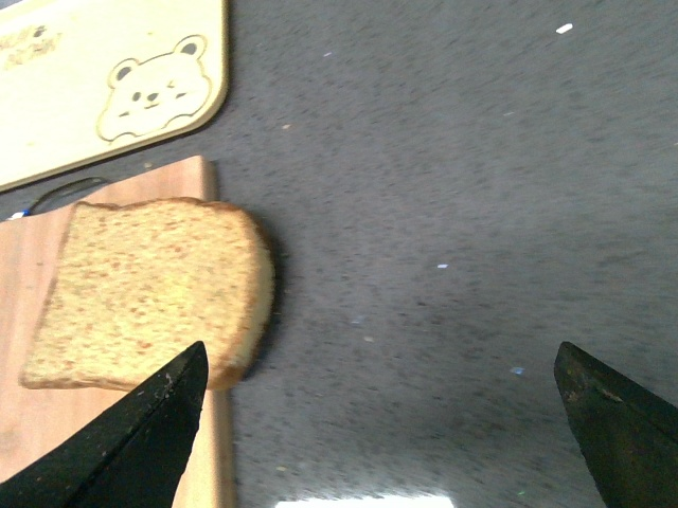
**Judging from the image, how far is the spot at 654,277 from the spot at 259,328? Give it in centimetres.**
That's roughly 19.0 centimetres.

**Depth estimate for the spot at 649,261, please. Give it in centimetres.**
Somewhere near 19.4 centimetres.

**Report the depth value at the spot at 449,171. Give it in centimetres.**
23.9 centimetres, roughly.

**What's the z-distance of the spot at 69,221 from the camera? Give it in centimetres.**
It's roughly 27.3 centimetres from the lens.

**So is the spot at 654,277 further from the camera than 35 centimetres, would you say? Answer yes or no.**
No

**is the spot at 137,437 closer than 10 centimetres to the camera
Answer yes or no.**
Yes

